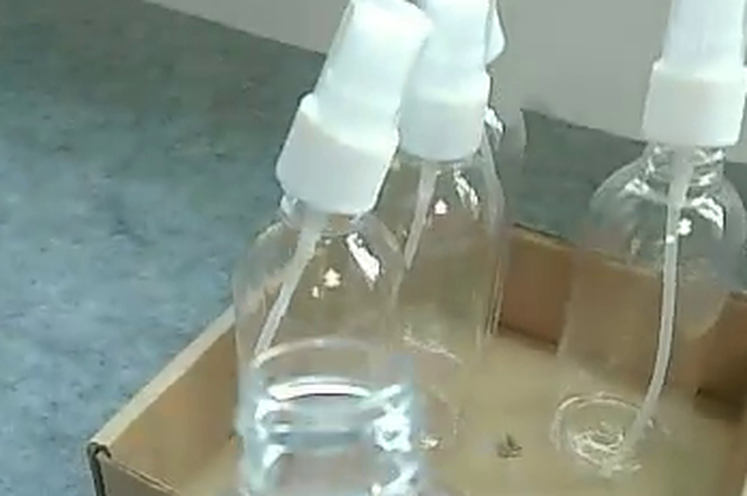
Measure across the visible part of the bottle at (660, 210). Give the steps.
True size ~ 3.9 cm
Opposite edges: (597, 189), (743, 239)
Size in pixels = sqrt((743 - 597)**2 + (239 - 189)**2) = 154 px
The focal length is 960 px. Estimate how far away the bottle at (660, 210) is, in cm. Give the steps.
Depth = focal length * true size / size in pixels = 960 * 3.9 / 154 = 24.3 cm
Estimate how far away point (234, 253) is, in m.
0.373
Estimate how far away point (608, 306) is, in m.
0.265
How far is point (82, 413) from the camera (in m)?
0.305
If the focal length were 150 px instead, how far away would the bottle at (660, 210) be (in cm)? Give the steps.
Depth = focal length * true size / size in pixels = 150 * 3.9 / 154 = 3.8 cm
